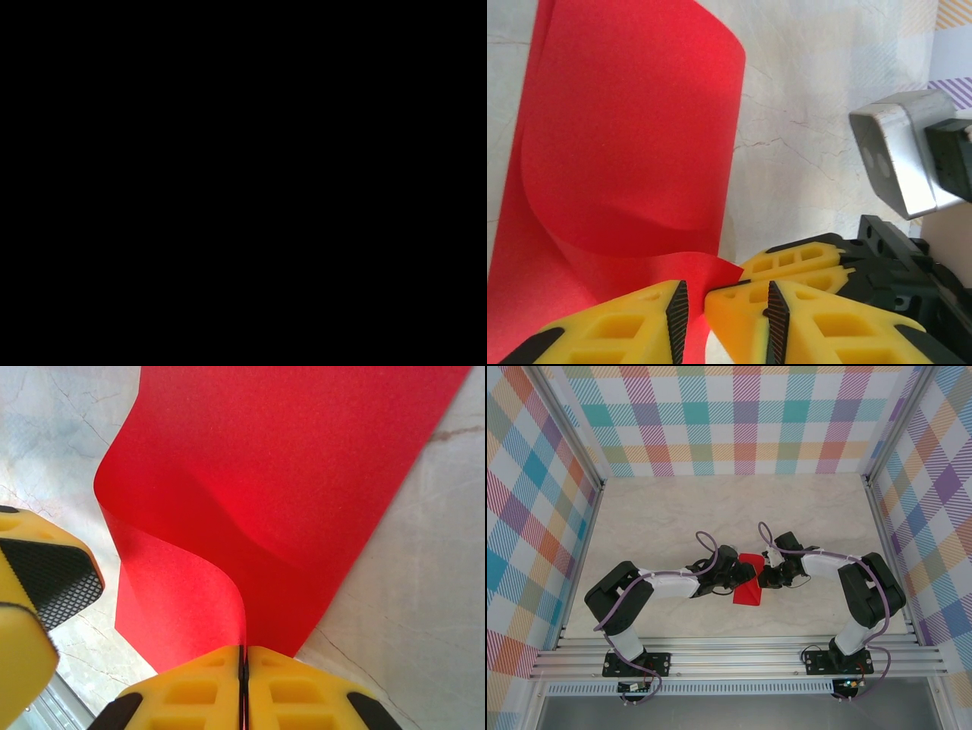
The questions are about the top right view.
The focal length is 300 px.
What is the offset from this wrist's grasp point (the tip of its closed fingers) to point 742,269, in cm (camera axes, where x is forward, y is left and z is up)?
(4.7, -0.7, -0.5)

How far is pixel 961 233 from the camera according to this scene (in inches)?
4.33

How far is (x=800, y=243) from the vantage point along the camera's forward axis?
152mm

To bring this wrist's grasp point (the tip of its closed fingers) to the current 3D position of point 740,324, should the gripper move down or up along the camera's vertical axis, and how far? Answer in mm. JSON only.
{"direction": "down", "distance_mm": 19}

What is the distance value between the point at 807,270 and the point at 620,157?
0.091 metres

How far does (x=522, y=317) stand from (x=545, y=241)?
0.025 meters

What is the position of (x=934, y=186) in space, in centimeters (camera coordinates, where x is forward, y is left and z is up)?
(9.8, -6.9, -0.1)

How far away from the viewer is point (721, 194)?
0.156m

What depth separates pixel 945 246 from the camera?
0.397 ft

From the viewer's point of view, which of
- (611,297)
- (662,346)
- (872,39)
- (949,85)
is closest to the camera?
(662,346)

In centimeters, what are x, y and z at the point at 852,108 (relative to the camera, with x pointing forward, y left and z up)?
(26.7, -11.5, 6.8)

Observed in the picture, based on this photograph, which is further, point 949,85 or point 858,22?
point 949,85

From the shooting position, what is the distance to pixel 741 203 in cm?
17.0

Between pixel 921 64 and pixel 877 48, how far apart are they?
0.196 meters

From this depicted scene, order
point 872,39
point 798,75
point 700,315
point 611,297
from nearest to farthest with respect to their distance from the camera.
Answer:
point 611,297 < point 700,315 < point 798,75 < point 872,39

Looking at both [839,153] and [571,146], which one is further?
[839,153]

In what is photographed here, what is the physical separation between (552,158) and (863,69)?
0.914 feet

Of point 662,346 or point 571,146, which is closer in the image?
point 662,346

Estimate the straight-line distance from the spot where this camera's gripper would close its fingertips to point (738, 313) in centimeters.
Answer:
2.6

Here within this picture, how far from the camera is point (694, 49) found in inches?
5.26

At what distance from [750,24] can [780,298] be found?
141 mm

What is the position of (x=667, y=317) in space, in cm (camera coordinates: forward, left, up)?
(6.7, 1.3, -3.1)

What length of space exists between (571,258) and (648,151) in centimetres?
4.9

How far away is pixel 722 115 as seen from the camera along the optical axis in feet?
0.496

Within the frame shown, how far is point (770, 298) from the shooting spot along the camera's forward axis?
0.091m

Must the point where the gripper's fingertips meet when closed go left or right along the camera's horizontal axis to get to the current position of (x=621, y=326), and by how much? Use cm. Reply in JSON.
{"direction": "left", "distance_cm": 2.6}

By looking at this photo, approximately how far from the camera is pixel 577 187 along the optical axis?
104 millimetres
